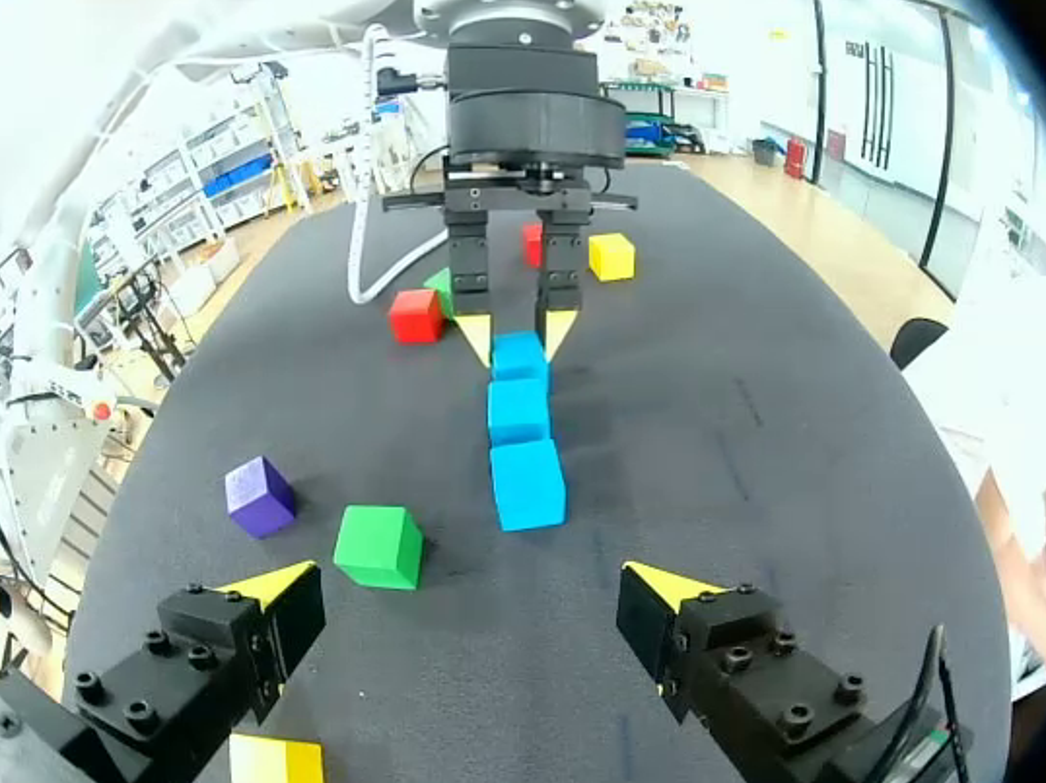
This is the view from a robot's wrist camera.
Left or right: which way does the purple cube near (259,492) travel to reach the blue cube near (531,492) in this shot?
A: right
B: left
A
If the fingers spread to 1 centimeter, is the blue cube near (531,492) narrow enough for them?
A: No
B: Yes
A
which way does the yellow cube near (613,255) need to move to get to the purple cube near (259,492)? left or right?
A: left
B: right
A
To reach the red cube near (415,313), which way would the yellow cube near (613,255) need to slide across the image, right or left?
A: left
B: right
A
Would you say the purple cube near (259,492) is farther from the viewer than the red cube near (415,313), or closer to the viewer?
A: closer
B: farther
A
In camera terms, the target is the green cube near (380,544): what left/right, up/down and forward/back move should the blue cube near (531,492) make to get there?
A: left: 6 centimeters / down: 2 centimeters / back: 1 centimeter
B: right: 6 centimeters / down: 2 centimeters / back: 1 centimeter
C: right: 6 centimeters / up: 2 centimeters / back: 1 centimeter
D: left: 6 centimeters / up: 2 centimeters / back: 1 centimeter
A
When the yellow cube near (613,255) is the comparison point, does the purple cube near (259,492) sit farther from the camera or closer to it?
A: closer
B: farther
A
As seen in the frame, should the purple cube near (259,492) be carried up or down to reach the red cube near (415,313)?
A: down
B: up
B
